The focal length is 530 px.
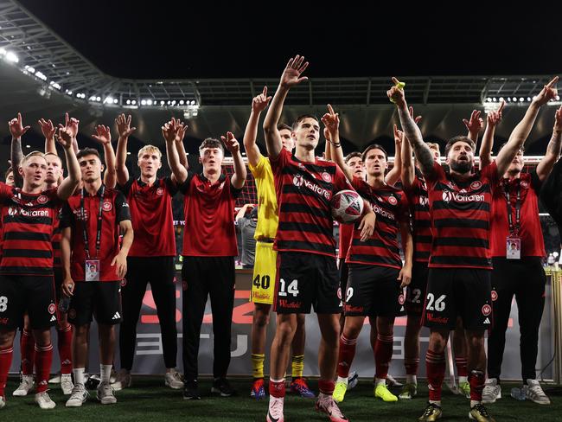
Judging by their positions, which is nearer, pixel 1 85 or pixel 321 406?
pixel 321 406

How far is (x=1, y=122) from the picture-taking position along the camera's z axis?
858 inches

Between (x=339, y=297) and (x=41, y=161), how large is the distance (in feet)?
9.39

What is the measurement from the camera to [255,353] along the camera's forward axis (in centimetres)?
514

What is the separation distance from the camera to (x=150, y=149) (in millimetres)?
5594

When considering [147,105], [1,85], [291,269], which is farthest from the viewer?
[147,105]

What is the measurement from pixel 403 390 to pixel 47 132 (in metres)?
4.30

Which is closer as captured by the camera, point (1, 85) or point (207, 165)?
point (207, 165)

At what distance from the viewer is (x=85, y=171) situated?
4957mm

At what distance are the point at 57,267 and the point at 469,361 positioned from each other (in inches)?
155

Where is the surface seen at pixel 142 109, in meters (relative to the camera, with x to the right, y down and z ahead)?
(-6.27, -4.59, 23.92)

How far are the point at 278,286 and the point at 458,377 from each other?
2.47m

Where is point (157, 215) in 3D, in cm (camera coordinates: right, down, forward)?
(-127, 5, 547)

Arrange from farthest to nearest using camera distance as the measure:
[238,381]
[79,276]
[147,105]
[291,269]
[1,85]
[147,105] > [1,85] > [238,381] > [79,276] > [291,269]

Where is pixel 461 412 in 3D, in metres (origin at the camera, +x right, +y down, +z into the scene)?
(1.50, 1.67, 4.39)

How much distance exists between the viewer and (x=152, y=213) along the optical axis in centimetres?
549

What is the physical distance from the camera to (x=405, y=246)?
507 cm

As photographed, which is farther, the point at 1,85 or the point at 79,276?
the point at 1,85

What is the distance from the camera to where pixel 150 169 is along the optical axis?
552 centimetres

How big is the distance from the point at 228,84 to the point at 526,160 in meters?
16.1

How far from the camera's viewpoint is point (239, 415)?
417 cm

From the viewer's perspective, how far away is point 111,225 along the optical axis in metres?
4.95

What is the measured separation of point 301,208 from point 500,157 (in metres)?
1.72
